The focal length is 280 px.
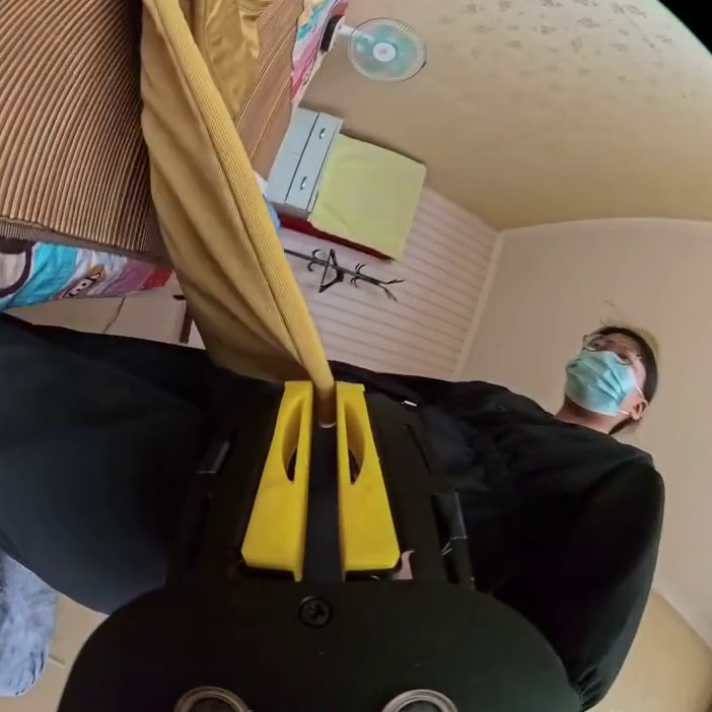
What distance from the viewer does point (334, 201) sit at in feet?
8.280

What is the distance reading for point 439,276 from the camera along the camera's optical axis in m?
3.250

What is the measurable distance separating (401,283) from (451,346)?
3.398ft

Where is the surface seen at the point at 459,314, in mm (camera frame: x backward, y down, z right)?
(-3440, -524, 1291)

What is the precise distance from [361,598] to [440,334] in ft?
11.679

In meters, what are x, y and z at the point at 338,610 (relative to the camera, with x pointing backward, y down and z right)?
(-0.041, 0.049, -0.002)

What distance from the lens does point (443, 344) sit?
348.0 cm

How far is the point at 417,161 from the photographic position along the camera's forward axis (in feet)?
8.444

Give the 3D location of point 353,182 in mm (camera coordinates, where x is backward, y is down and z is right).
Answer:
(-2501, -1678, 8)

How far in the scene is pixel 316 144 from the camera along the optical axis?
2166mm

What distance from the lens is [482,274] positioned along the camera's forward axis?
134.20 inches

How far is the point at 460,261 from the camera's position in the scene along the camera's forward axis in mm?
3284

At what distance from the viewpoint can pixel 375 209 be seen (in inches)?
103.86

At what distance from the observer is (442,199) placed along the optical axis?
3048 millimetres
